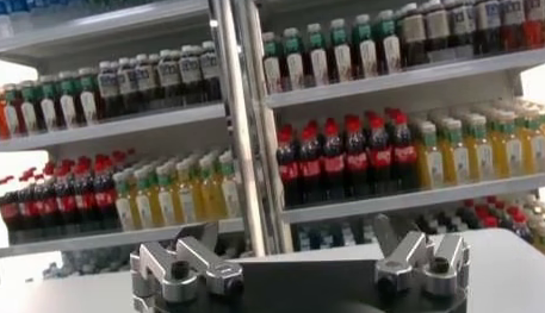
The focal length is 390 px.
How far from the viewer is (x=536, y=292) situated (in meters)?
0.43

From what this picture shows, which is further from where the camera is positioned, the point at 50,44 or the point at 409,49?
the point at 50,44

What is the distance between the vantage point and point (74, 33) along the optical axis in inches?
50.92

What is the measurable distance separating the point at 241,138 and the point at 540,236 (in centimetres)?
92.0

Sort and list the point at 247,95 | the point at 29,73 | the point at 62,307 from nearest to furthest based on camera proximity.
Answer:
1. the point at 62,307
2. the point at 247,95
3. the point at 29,73

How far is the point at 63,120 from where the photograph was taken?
1.36 meters

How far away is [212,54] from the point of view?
123.7 centimetres

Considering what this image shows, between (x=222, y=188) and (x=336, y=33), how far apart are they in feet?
1.96

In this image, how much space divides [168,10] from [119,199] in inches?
24.58

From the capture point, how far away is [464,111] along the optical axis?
1300 mm

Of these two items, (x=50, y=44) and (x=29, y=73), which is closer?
(x=50, y=44)

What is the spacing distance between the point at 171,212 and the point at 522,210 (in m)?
1.15

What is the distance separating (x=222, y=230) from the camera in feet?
4.05

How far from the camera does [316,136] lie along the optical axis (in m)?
1.23

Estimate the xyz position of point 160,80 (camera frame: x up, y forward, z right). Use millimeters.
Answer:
(250, 1291, -365)

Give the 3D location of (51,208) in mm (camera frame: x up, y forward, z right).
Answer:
(-175, 1345, -740)

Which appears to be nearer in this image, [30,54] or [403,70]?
[403,70]

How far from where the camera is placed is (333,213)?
1.19 metres

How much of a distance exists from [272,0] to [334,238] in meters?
0.81

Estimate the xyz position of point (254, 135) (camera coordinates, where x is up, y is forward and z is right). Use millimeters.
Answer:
(63, 1142, -50)

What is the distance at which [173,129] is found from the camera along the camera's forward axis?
5.153ft

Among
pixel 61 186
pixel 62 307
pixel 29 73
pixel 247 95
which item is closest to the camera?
pixel 62 307

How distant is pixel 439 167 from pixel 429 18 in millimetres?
441
